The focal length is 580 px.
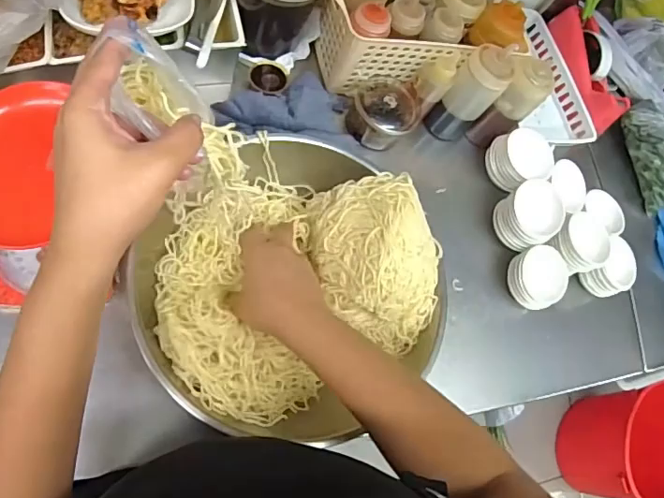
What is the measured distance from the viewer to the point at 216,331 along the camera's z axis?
0.520 m

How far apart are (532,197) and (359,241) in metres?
0.282

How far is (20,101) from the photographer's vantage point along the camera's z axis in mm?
448

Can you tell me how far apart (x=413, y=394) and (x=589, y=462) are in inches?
48.09

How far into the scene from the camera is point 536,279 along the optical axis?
2.297 feet

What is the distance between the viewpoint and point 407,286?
1.808 feet

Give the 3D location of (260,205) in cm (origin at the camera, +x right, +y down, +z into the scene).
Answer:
(-7.4, -4.5, 60.0)

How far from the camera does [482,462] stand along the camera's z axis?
1.271 feet

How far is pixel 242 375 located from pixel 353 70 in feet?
1.275

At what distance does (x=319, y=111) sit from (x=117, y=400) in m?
0.416

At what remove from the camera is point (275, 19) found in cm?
67.2

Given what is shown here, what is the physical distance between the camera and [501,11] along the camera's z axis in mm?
671

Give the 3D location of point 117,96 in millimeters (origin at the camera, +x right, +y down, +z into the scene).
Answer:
(-117, -89, 301)

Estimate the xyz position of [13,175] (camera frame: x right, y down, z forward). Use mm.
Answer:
(-264, -71, 432)

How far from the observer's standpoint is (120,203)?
270 mm

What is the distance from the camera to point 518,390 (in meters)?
0.723
